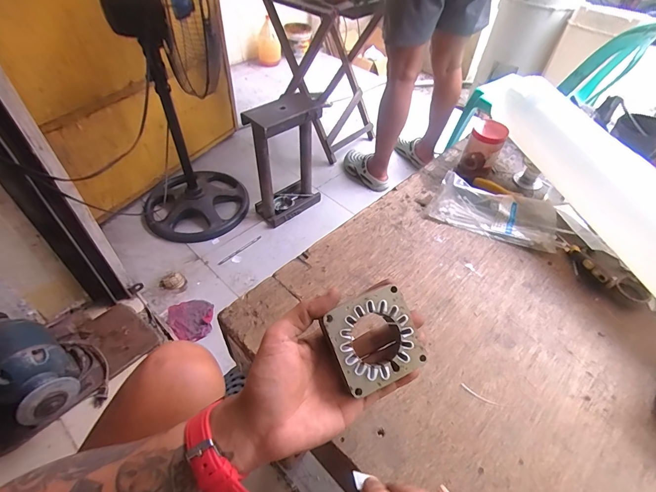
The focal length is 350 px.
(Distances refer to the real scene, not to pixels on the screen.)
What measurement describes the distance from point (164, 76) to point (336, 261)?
45.04 inches

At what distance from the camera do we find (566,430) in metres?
0.367

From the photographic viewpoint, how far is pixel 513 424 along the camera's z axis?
0.369 metres

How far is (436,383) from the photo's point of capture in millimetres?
396

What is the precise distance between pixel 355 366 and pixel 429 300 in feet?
0.692

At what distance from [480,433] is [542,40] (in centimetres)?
255.9

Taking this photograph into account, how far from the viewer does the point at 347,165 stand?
1.706m

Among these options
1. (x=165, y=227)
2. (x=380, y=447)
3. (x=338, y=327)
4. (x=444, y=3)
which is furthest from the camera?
(x=165, y=227)

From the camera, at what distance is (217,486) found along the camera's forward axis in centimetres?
26.1

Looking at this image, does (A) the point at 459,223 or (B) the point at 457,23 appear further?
(B) the point at 457,23

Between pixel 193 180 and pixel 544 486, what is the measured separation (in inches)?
61.13

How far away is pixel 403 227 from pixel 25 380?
0.806m

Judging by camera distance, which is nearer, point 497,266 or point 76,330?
point 497,266

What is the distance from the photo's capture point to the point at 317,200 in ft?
5.183

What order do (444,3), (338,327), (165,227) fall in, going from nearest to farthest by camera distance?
1. (338,327)
2. (444,3)
3. (165,227)

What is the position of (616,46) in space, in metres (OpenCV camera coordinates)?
(0.855, -0.590, 1.050)

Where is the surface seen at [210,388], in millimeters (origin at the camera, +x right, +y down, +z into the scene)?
(-123, 149, 371)

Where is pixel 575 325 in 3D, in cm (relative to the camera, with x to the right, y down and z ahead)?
(31.5, 10.1, 45.1)

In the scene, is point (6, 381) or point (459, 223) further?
point (6, 381)

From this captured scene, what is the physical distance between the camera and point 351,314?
300mm

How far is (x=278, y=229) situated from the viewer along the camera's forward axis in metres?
1.490

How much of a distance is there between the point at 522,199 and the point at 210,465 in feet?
1.827

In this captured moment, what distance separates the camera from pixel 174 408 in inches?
13.69
